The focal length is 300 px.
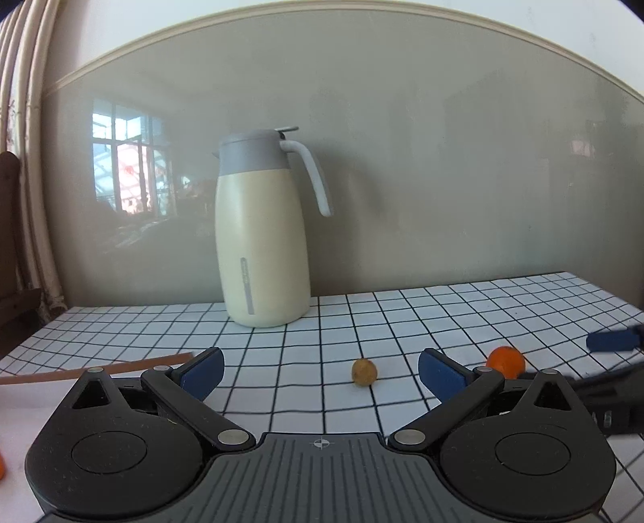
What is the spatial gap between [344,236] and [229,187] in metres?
0.234

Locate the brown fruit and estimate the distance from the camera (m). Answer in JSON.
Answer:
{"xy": [364, 372], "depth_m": 0.285}

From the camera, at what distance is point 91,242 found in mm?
532

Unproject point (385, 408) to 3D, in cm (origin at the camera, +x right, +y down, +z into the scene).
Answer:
(5.9, 12.1, 25.9)

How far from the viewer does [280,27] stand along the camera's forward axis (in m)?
0.419

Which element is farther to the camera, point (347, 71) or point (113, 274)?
point (113, 274)

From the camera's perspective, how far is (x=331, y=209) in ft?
1.335

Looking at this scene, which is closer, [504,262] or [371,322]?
[371,322]

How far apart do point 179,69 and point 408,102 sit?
447mm

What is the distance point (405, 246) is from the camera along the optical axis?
21.57 inches

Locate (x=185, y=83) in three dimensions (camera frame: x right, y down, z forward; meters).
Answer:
(-0.262, -0.375, 0.447)

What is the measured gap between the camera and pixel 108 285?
56.1 centimetres

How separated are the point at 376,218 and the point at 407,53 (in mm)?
338

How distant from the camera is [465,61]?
0.438m

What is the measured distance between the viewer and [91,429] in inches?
1.99

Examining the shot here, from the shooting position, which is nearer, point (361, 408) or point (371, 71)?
point (361, 408)

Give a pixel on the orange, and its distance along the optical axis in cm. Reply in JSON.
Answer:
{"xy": [505, 361], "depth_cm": 25.2}

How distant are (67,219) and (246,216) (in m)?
0.520

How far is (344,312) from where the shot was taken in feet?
1.526
